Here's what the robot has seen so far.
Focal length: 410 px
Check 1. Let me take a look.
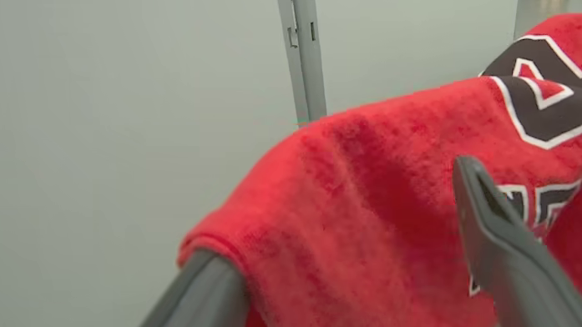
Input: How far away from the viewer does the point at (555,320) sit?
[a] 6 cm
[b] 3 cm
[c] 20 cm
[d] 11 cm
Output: a
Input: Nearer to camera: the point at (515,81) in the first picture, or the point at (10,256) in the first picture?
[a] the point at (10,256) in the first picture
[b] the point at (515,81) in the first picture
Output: b
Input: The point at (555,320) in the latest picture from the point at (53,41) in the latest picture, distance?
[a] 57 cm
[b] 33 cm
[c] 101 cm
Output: a
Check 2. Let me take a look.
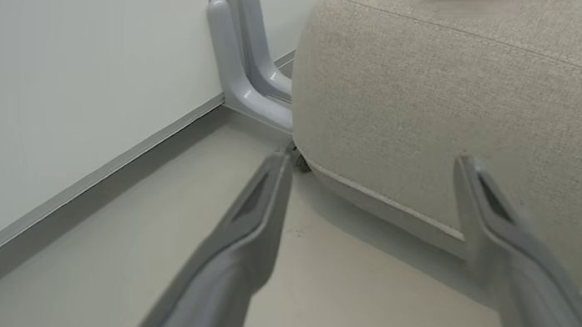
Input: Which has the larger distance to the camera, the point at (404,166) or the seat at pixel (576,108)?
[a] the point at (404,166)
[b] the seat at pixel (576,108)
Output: a
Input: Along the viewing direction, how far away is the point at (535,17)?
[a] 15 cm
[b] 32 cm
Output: b
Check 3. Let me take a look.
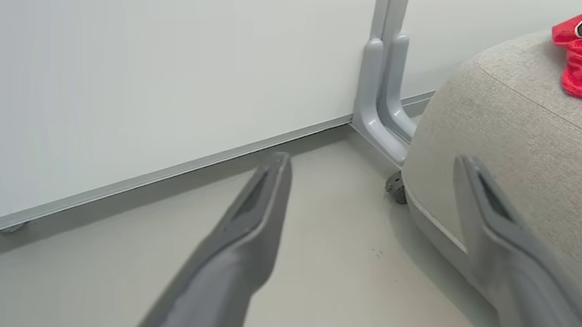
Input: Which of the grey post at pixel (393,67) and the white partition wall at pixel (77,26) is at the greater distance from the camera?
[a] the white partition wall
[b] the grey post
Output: b
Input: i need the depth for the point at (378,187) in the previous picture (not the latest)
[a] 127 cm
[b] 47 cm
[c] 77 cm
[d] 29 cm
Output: b
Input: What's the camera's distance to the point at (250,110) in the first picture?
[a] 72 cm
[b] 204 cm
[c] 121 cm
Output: a
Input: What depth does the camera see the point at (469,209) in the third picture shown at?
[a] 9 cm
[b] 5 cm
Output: a
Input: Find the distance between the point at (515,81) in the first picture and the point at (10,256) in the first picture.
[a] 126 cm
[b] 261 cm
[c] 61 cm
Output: c
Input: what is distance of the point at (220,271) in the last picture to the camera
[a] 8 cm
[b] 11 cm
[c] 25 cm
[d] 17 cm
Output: a
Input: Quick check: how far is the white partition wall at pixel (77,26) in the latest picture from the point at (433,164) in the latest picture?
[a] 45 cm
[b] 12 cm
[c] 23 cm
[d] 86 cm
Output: a
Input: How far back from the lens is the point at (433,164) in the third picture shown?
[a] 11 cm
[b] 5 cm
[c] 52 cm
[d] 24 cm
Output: c
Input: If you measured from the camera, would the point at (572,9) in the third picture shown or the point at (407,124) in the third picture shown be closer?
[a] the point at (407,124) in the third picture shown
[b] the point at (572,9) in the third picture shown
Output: a
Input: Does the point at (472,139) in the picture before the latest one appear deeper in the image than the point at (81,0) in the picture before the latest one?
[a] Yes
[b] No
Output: b
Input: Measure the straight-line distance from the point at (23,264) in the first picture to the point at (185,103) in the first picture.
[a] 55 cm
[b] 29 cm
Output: b
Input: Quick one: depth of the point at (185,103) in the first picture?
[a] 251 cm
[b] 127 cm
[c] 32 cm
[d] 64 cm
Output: d
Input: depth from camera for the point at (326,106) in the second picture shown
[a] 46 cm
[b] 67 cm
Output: a
